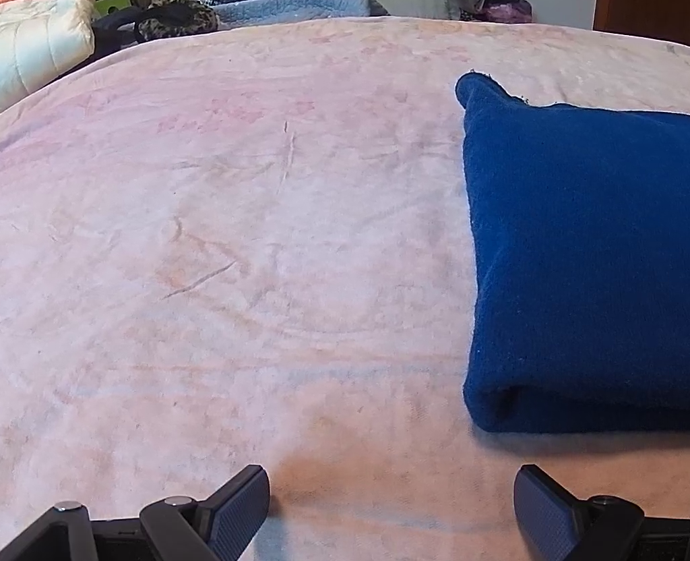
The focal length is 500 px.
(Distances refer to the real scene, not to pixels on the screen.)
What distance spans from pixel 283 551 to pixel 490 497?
6.8 cm

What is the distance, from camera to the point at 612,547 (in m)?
0.065

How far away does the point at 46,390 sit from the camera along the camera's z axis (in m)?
0.198

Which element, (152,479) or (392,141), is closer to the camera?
(152,479)

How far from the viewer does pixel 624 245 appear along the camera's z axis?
0.577 feet

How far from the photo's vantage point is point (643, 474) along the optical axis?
141 mm

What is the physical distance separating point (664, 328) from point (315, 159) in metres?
0.245

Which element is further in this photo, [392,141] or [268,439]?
[392,141]

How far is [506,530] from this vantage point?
13.4 centimetres

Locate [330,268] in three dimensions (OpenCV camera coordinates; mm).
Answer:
(-7, -6, 243)

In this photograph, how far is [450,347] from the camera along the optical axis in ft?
0.643

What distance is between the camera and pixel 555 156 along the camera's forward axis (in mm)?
222

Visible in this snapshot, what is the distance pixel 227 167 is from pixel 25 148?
0.958 feet

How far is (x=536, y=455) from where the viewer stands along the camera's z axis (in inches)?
6.04

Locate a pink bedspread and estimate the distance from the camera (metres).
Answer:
(143,282), 0.247 metres

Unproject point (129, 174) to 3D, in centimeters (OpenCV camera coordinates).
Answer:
(-16.1, -8.2, 34.6)

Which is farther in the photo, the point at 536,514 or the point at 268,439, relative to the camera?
the point at 268,439

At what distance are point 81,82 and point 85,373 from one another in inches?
22.12
